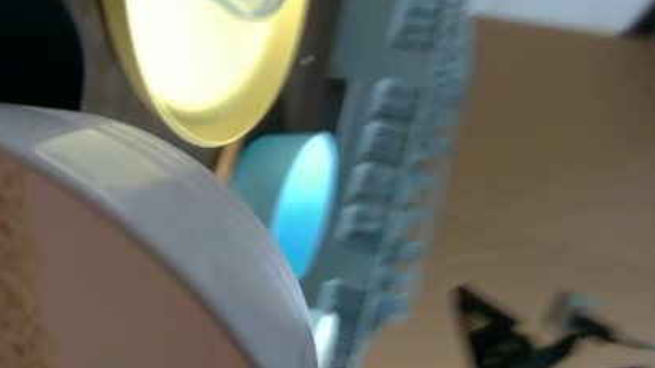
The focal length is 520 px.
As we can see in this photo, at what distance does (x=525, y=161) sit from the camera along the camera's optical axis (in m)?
1.07

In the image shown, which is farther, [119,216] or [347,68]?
[347,68]

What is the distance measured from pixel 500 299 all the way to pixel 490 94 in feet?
1.38

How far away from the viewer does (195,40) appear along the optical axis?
0.28 meters

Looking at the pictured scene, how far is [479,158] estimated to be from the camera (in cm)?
108.1

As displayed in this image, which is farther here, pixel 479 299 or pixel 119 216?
pixel 479 299

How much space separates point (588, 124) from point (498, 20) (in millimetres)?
275

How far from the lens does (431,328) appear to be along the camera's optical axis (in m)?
1.09

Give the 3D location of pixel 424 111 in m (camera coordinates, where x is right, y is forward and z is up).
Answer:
(0.087, 0.478, 0.065)

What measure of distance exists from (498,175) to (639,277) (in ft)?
1.09

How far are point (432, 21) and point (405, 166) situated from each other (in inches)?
5.21

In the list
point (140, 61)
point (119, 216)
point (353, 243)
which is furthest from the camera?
point (353, 243)

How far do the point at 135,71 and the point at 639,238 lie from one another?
1.07 m

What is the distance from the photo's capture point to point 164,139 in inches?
10.88

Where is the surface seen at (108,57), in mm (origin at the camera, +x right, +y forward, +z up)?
(-95, 224, 55)

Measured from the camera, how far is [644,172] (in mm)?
1029

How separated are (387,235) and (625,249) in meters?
0.77

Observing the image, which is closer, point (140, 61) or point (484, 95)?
point (140, 61)

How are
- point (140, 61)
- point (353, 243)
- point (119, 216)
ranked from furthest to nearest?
point (353, 243) → point (140, 61) → point (119, 216)

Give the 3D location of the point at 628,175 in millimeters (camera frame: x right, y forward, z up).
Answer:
(586, 1034, 15)

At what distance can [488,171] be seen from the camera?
3.534 feet

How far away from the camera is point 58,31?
0.498ft

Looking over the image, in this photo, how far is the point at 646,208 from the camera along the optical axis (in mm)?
1025
